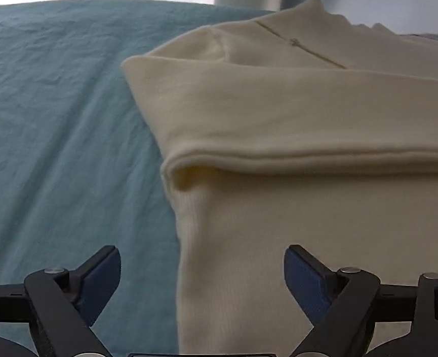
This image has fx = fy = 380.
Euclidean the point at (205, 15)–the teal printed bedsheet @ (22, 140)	23.2 centimeters
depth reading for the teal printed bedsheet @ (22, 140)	25.9 centimeters
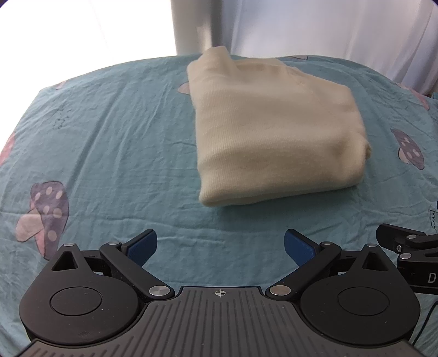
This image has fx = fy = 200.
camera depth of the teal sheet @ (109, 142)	27.1 centimeters
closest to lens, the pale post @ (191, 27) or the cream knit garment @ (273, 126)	the cream knit garment
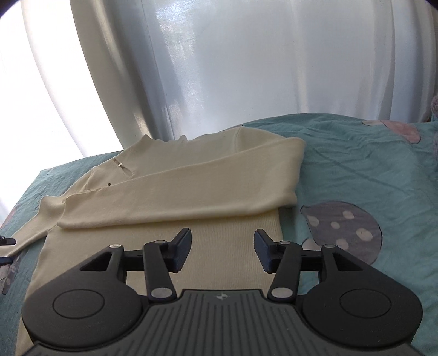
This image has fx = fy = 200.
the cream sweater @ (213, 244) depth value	20.0 centimeters
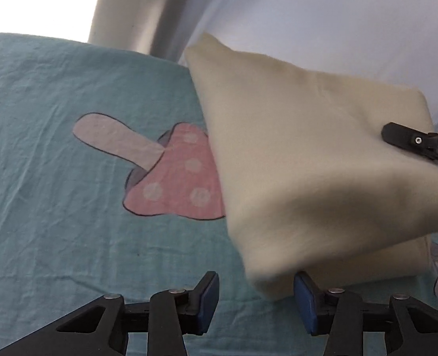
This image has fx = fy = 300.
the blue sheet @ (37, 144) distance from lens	19.7 centimeters
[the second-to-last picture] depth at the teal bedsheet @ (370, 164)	23.2 centimeters
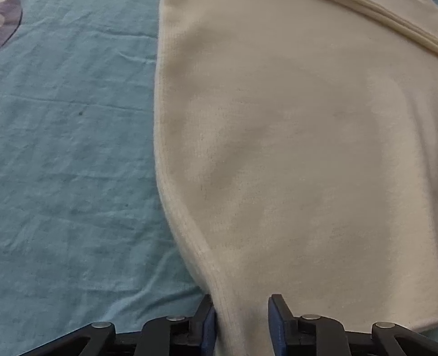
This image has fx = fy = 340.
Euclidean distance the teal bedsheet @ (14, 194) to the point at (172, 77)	11.2 centimeters
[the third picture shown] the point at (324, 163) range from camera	25.9 centimeters
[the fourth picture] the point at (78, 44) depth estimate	28.1 centimeters
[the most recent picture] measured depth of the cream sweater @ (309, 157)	20.7 centimeters
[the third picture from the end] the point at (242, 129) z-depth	35.6 centimeters
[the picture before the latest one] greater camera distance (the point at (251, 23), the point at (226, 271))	the point at (251, 23)
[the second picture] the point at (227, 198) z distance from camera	18.6 centimeters
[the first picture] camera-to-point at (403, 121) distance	26.6 centimeters
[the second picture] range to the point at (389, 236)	10.9 centimeters
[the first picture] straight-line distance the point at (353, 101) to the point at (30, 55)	30.7 centimeters
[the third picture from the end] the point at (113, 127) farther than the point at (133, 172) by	10.9 centimeters
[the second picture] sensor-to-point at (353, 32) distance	35.2 centimeters
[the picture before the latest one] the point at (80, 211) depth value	17.9 centimeters
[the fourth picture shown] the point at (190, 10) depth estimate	35.4 centimeters
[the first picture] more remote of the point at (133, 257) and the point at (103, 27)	the point at (103, 27)
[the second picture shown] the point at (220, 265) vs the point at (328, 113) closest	the point at (220, 265)
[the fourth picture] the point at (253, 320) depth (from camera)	16.8 centimeters
